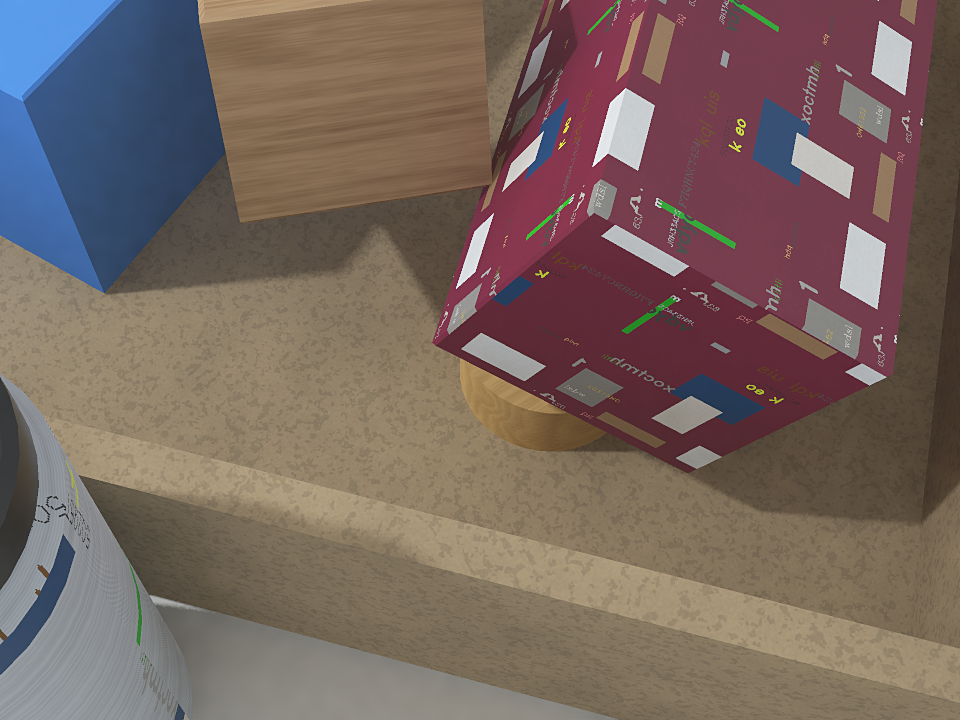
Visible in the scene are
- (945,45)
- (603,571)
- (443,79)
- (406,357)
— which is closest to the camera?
(603,571)

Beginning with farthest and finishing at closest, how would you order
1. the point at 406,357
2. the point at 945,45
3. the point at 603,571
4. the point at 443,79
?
1. the point at 945,45
2. the point at 406,357
3. the point at 443,79
4. the point at 603,571

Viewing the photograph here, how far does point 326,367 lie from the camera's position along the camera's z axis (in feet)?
1.22

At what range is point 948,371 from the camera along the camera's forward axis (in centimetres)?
36.3

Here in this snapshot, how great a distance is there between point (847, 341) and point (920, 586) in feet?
0.32

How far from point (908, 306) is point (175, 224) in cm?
21.3

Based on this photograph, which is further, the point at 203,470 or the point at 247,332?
the point at 247,332

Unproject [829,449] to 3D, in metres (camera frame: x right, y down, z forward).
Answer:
(0.094, 0.024, 0.363)

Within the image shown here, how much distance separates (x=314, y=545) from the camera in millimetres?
276

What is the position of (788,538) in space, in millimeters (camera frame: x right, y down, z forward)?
(80, 47, 350)

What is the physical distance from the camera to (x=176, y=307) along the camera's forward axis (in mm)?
379

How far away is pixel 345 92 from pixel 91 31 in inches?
2.52

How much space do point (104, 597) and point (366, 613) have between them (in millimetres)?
82

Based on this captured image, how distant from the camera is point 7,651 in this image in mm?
207

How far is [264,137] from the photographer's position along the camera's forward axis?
310mm

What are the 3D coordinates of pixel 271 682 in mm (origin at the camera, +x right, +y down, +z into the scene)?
(-52, 80, 334)

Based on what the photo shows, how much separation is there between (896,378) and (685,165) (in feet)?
0.44

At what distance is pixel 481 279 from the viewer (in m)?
0.30

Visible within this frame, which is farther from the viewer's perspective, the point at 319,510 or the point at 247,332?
the point at 247,332

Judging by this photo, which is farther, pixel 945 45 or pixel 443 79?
pixel 945 45

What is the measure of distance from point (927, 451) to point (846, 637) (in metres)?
0.12

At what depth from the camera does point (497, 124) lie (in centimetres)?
41.3

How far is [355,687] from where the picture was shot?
13.14 inches
